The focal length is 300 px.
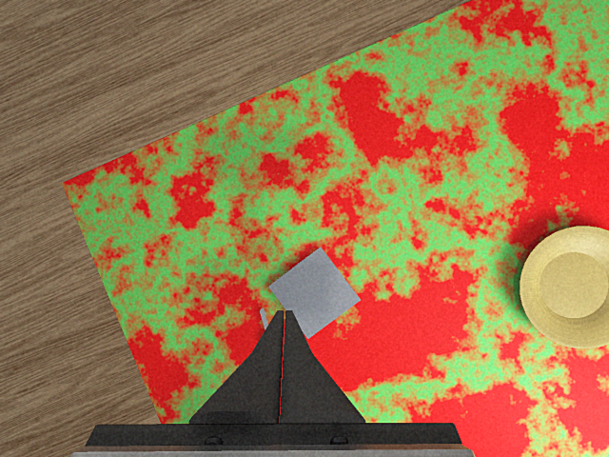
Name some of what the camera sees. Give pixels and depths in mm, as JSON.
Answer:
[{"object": "plate", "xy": [569, 287], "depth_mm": 354}, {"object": "tile", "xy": [314, 292], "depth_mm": 367}]

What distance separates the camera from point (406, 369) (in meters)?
0.368

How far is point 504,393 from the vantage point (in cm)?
36.3

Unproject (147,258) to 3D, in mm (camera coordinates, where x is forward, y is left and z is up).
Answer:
(381, 202, -38)

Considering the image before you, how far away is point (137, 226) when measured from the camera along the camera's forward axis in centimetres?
38.1

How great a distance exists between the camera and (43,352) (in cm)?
104.1

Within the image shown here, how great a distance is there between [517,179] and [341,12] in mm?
911

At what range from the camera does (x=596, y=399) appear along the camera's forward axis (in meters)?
0.358

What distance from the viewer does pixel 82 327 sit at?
1.034m

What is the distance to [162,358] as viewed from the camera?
38.2 centimetres

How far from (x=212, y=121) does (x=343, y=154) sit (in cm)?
16.9

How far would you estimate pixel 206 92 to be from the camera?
39.54 inches

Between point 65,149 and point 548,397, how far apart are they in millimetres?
1392

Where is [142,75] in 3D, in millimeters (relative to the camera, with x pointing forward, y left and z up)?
(1013, 553, 520)

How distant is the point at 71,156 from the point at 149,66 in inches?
16.22

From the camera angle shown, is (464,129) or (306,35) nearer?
(464,129)

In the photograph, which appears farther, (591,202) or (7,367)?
(7,367)
